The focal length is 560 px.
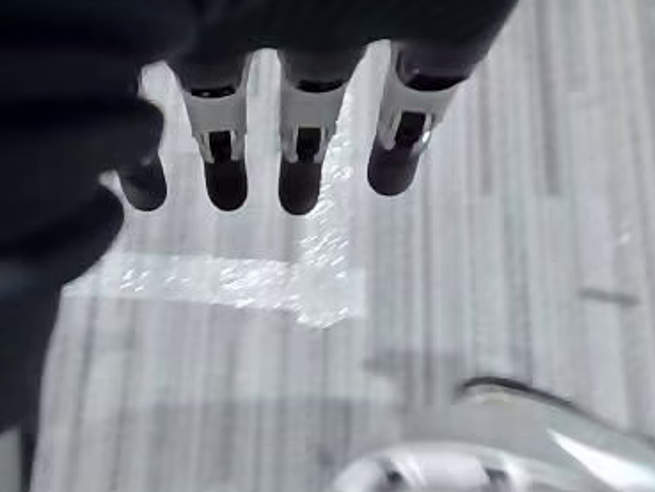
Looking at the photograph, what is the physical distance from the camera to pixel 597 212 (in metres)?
0.613

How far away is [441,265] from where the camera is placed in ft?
1.992

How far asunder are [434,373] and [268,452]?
0.183m

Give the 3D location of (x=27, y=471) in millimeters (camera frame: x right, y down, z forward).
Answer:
(-64, 49, 111)

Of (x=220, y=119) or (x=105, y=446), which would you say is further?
(x=105, y=446)

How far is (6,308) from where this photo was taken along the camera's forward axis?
60 mm

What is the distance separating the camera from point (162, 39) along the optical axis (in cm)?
6.7

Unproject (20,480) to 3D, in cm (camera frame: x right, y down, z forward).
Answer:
(-6.5, 5.0, 10.9)

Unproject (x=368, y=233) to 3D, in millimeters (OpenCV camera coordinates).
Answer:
(41, -13, 614)

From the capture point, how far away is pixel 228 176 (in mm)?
184

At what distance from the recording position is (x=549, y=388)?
0.580m

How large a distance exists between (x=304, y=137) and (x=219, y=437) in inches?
18.89

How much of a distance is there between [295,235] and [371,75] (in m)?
0.198

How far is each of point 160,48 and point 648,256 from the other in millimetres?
626

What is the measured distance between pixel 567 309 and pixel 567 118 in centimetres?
19.7

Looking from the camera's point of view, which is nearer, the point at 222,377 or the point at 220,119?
the point at 220,119

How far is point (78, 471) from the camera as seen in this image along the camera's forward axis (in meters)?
0.555

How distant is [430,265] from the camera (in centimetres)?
60.7

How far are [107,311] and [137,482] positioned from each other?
18.4 centimetres

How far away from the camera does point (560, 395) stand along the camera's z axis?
0.579m

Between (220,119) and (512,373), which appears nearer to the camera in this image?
(220,119)
